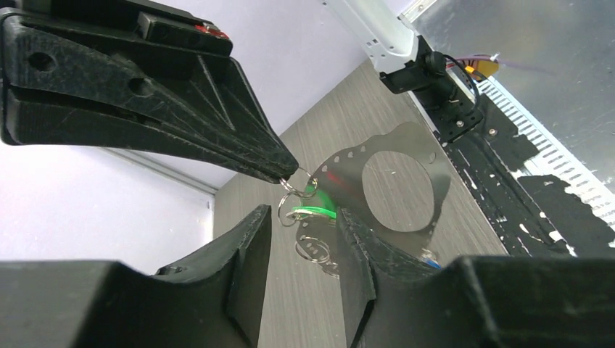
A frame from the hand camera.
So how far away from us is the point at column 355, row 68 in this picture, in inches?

The distance between the lens and the point at column 355, row 68 is 33.4 in.

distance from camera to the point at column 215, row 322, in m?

The point at column 215, row 322 lies at roughly 0.059 m from the camera.

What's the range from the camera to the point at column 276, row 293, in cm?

In camera coordinates, the point at column 276, row 293 has a depth of 68.3 cm.

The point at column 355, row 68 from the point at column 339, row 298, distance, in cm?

Taking depth into account, the point at column 355, row 68 and the point at column 339, row 298 are 59.0 cm apart.

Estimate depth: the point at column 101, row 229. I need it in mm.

The z-distance from the camera to the point at column 101, row 229 is 783 mm.

